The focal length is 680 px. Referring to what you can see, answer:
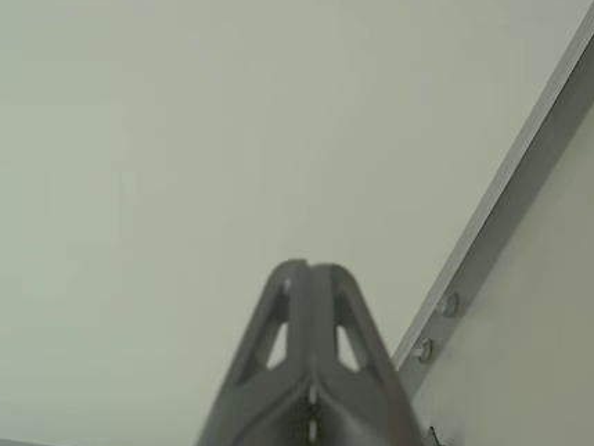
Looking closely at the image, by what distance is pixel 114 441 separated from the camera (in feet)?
3.254

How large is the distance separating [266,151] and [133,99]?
156mm

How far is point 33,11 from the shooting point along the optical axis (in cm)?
66.3

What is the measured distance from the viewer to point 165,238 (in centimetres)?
81.6

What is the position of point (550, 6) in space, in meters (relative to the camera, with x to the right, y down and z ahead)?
(0.266, -0.227, 0.713)

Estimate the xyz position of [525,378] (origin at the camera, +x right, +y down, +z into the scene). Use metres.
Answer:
(0.267, 0.182, 0.794)

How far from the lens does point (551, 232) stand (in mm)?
811

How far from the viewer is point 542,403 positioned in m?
0.756

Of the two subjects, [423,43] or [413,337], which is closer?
[423,43]

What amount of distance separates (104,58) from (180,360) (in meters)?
0.426

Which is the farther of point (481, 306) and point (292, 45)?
point (481, 306)

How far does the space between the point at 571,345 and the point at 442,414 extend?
0.267 m

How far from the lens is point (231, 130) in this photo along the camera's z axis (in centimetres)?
75.2

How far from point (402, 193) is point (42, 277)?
45.1 centimetres

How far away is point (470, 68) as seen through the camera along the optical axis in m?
0.740

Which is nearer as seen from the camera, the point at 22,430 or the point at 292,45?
the point at 292,45

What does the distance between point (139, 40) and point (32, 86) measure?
0.123 meters

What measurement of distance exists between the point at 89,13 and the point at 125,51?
0.051 meters

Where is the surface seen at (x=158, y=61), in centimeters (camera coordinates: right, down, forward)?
(-14.3, -16.7, 70.3)

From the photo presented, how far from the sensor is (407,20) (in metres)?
0.706

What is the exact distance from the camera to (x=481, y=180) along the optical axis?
81.7 cm
